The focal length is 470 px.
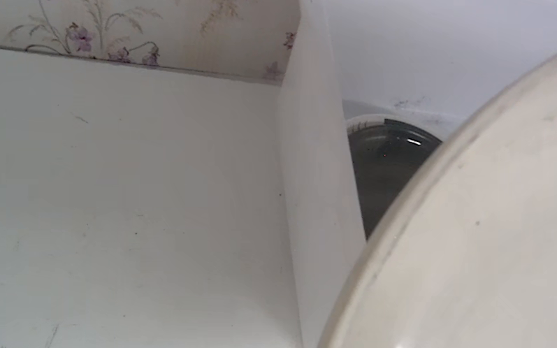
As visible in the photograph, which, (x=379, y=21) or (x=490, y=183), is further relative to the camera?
(x=379, y=21)

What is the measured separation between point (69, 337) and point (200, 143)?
183 millimetres

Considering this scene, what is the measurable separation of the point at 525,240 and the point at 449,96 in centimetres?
41.1

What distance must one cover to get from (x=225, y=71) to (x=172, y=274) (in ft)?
0.73

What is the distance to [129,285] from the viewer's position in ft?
1.11

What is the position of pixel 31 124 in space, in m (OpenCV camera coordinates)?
(-0.195, -0.034, 0.383)

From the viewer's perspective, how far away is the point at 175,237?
36.8 cm

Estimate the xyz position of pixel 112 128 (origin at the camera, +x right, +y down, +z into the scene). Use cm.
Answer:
(-13.8, -3.2, 40.2)

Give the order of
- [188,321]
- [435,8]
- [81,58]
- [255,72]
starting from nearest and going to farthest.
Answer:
[188,321]
[435,8]
[81,58]
[255,72]

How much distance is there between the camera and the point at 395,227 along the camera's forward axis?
0.274 ft

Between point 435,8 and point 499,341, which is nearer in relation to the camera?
point 499,341

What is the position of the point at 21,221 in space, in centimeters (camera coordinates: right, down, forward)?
(-18.5, 3.4, 34.2)

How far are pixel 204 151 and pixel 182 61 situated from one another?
4.21 inches

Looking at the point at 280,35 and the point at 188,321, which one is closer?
the point at 188,321

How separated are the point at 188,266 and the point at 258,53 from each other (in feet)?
0.75

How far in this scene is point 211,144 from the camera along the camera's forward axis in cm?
42.3

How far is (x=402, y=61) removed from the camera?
0.46 m

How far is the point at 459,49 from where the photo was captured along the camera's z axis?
461 mm

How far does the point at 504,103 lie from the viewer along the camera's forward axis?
9.8cm

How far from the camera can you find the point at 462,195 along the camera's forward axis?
0.357 feet

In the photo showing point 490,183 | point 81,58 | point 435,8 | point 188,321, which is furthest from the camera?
point 81,58

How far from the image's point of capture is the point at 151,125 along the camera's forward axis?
415 mm

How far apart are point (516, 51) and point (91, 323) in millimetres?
440
